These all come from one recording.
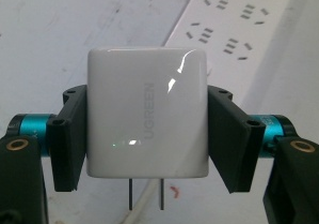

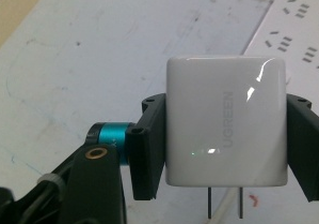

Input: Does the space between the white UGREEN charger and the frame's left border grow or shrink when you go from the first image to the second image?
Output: grow
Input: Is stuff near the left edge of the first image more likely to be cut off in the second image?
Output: no
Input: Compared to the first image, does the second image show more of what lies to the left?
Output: yes
